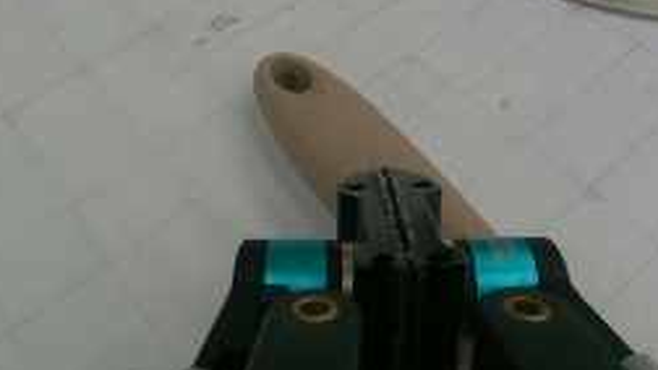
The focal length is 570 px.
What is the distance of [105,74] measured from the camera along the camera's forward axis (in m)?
0.16

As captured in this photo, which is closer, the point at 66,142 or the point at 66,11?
the point at 66,142

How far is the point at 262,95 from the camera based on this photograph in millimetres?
131

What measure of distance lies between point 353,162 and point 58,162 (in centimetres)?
8.1

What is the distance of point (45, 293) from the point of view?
0.12m

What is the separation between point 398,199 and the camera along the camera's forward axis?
0.09m

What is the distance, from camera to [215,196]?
135 millimetres

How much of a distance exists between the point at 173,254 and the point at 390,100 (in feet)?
0.22

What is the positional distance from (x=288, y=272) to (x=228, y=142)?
0.243 ft

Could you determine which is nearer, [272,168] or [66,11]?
[272,168]

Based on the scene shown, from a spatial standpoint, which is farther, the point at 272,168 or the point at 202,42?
the point at 202,42

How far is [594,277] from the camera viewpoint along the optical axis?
0.12 m

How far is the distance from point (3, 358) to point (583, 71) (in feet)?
0.51

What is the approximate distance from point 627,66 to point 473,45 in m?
0.04

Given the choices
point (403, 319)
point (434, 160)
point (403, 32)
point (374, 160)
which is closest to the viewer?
point (403, 319)

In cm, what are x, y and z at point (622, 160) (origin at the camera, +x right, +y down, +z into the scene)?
(7.0, -0.6, 13.5)

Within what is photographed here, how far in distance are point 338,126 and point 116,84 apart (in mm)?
74

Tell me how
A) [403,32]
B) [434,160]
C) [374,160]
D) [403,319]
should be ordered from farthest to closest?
[403,32] > [434,160] > [374,160] > [403,319]

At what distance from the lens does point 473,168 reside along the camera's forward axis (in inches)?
5.34

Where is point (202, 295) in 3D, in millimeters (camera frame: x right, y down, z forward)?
(-27, 24, 121)

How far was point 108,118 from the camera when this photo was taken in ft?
0.49

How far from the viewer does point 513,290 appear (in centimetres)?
6.9

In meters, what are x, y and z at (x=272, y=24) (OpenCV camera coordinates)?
(-0.016, -0.046, 0.165)
